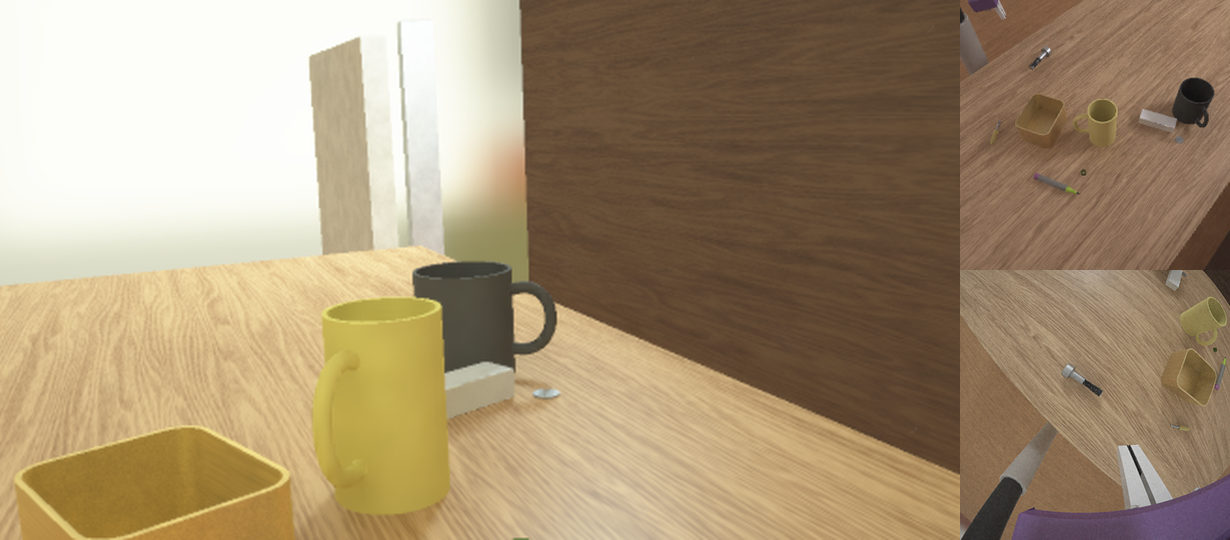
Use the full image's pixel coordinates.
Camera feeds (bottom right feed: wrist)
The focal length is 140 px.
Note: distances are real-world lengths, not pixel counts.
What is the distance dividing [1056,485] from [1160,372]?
146.5cm

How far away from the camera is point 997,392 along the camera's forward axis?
1.068 metres

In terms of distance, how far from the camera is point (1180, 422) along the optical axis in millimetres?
318

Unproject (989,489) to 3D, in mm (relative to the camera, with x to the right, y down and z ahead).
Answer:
(-1432, 1175, 1288)

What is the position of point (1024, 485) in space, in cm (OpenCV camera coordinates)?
(-19.5, 23.2, 31.9)

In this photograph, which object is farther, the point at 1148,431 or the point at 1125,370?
the point at 1148,431

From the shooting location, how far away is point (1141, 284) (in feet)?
0.813

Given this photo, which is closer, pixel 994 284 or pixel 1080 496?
pixel 994 284

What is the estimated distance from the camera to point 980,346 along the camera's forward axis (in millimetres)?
969

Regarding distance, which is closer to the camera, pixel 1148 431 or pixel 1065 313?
pixel 1065 313

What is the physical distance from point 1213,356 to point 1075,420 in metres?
0.426

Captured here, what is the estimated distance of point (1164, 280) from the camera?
0.802 ft

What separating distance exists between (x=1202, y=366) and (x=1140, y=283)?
0.827 feet

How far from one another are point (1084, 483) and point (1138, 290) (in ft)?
4.957

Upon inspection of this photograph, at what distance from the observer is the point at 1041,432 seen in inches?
24.87

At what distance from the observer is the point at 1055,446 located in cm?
118.9

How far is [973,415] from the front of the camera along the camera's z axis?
3.586 feet
